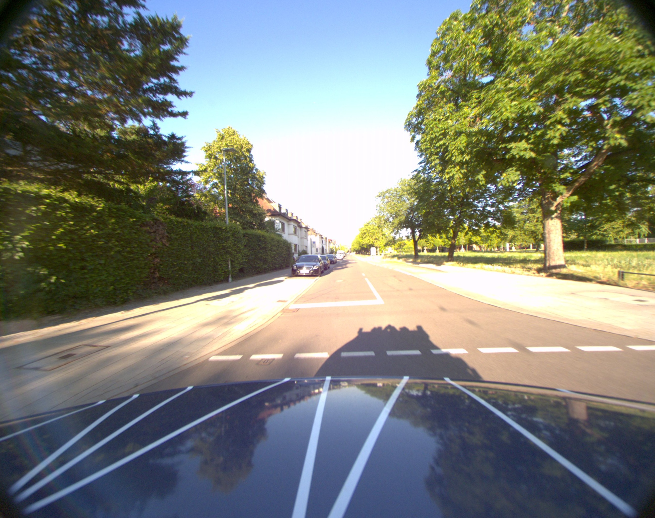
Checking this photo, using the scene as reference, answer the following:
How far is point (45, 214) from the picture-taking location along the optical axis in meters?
4.70

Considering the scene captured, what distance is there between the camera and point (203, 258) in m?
9.95

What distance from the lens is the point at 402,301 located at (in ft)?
24.1

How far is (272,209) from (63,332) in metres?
28.6

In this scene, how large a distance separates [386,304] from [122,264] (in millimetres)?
7647

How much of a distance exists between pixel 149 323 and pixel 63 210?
300 centimetres

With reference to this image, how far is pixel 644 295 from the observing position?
19.9 feet

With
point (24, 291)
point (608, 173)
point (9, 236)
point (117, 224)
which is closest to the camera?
point (9, 236)

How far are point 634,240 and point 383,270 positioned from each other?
4653 cm

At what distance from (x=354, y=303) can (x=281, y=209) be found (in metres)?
31.0

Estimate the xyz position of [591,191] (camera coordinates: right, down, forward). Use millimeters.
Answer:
(10149, -2696, 8895)

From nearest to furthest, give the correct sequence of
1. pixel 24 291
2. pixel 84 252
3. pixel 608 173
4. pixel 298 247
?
pixel 24 291, pixel 84 252, pixel 608 173, pixel 298 247

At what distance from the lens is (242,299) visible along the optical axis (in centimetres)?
857

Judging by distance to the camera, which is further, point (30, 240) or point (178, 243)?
point (178, 243)

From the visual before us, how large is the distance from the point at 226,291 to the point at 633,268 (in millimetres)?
18397

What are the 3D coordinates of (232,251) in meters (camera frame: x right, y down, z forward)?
(-5.24, -0.56, 12.44)

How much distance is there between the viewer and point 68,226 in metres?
5.07

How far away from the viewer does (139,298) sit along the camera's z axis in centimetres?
717

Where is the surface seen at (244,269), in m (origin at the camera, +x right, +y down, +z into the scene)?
(-5.20, 0.50, 14.14)

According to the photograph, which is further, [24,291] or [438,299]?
[438,299]

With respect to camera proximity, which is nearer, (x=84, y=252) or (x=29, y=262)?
(x=29, y=262)

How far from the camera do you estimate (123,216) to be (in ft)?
20.9

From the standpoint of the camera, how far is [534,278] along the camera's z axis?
32.1 ft
